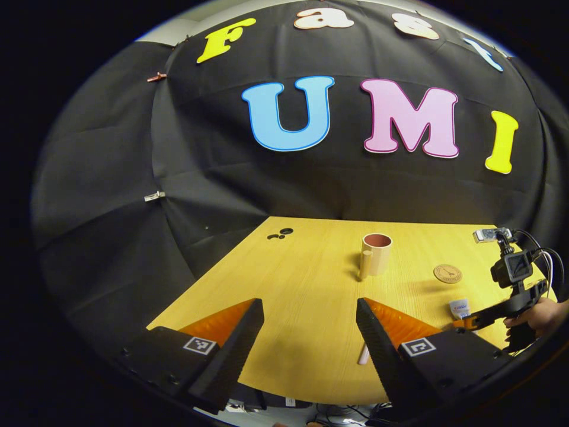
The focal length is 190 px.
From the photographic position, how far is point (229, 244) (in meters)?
0.844

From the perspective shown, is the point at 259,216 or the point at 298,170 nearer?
the point at 298,170

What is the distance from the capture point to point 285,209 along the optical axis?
820mm

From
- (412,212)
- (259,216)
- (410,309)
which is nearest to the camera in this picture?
(410,309)

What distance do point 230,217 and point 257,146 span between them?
0.363m

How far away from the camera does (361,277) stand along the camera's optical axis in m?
0.415

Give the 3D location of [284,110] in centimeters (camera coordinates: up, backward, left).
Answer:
(40.1, -56.7, 1.2)

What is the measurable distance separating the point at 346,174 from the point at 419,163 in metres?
0.281

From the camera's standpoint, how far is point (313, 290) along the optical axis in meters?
0.419

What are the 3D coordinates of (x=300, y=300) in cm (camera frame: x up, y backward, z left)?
(-22.7, -39.1, -3.0)

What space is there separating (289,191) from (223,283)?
46.7cm

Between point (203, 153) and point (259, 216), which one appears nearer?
point (203, 153)

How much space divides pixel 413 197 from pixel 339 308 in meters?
0.539

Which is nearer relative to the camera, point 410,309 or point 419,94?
point 410,309

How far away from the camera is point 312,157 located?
65.0 cm

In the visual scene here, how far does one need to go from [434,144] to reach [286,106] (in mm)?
534

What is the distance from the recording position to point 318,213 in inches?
31.47

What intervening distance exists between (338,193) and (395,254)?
0.336 meters

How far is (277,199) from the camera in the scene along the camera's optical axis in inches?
31.15

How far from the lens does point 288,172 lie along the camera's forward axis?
707mm

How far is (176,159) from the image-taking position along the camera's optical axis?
67.0 centimetres

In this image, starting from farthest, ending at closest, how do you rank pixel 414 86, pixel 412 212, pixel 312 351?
pixel 412 212 → pixel 414 86 → pixel 312 351

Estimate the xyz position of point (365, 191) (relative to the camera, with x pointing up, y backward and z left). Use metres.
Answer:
(0.097, -0.659, -0.302)
